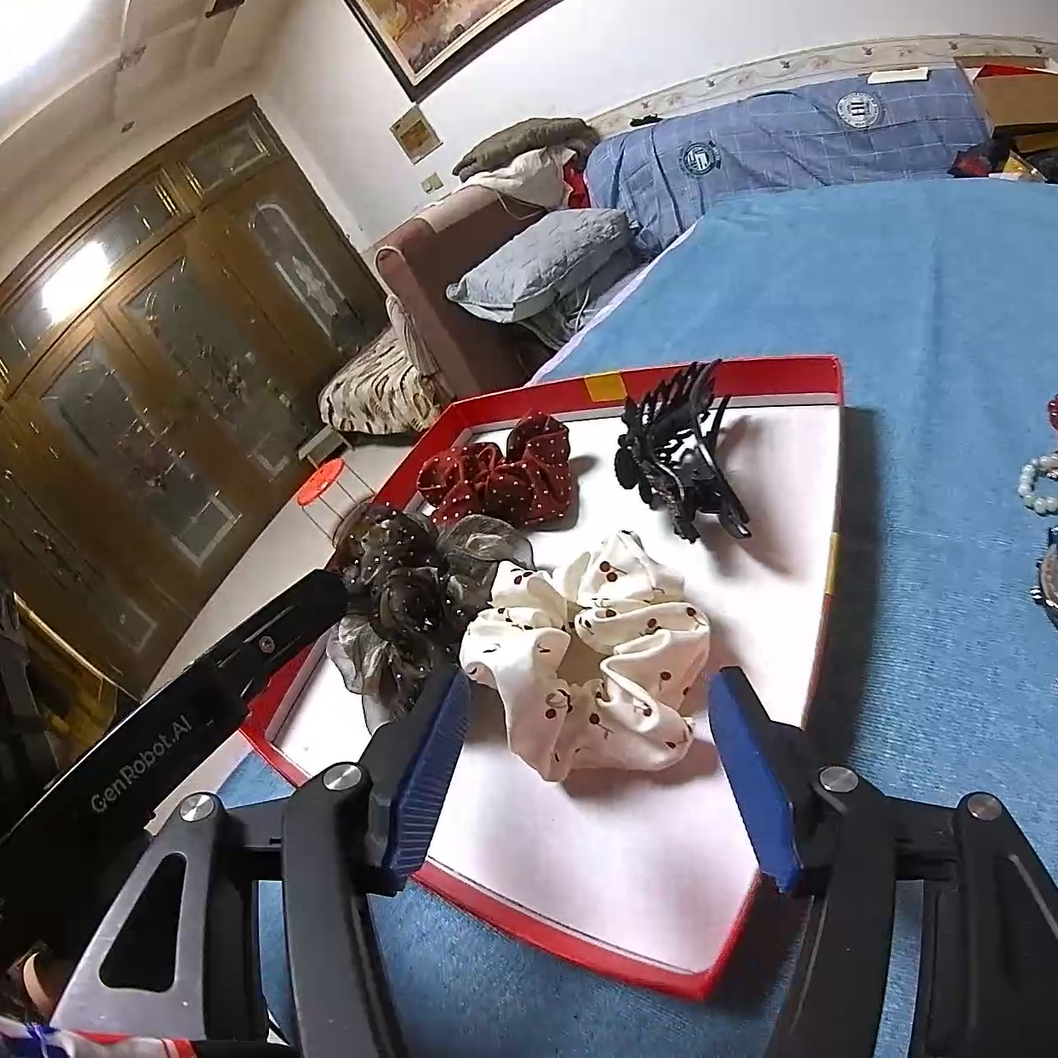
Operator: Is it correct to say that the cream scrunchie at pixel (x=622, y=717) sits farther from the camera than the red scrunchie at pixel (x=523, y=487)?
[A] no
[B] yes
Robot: [A]
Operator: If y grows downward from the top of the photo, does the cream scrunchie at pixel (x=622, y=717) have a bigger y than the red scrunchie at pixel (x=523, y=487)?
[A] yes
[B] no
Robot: [A]
